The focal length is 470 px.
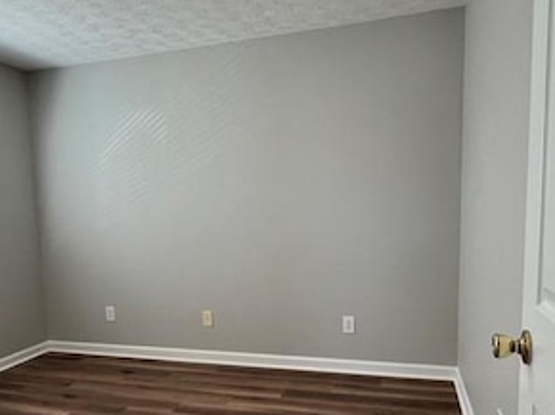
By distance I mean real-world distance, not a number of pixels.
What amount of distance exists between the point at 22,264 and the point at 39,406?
4.69 feet

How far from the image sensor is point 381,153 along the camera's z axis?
3.36 metres

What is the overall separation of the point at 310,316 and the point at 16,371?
7.86 feet

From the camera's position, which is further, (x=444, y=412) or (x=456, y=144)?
(x=456, y=144)

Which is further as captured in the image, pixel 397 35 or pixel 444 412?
pixel 397 35

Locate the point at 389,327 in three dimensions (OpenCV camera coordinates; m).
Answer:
(0.78, 0.89, 3.35)

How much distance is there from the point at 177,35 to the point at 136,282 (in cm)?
193

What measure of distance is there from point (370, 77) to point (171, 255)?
1985mm

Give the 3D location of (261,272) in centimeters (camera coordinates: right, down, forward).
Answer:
(-15, 53, 358)

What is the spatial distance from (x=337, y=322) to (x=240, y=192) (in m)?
1.22

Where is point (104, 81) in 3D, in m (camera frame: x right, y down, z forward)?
(-1.43, -0.99, 3.85)

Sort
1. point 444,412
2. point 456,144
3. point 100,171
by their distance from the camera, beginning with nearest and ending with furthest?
point 444,412, point 456,144, point 100,171

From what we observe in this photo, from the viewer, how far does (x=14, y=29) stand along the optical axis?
310 cm

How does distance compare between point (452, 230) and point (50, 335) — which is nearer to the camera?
point (452, 230)

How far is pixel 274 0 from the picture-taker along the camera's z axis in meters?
2.90

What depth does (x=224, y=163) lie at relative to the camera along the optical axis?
363cm

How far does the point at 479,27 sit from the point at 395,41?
76 cm

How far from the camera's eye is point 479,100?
255cm

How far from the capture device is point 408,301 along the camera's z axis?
332 cm

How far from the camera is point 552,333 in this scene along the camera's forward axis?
818mm

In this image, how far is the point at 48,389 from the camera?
311 centimetres

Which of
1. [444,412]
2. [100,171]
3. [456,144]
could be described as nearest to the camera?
[444,412]

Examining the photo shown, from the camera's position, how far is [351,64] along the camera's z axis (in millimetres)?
3396
